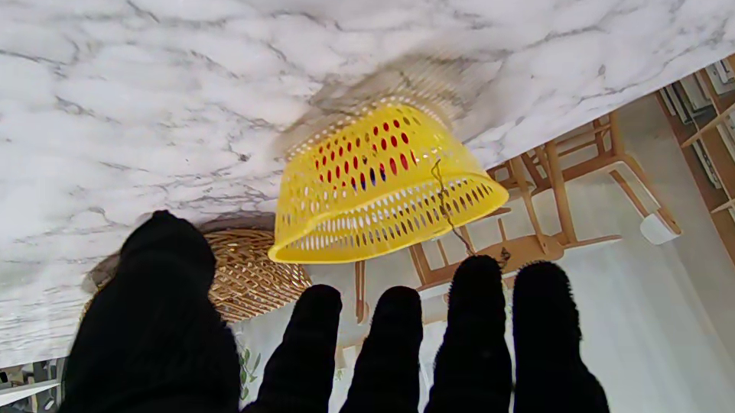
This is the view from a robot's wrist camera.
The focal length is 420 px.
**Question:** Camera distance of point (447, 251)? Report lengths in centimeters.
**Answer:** Roughly 79.6 centimetres

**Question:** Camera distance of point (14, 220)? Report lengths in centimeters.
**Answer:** Roughly 28.5 centimetres

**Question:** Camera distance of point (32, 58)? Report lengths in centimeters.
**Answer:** Roughly 16.7 centimetres

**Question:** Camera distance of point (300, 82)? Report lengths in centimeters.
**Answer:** Roughly 23.2 centimetres

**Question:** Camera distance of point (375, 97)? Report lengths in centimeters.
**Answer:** Roughly 26.8 centimetres

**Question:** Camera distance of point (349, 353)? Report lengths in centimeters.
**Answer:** Roughly 86.5 centimetres

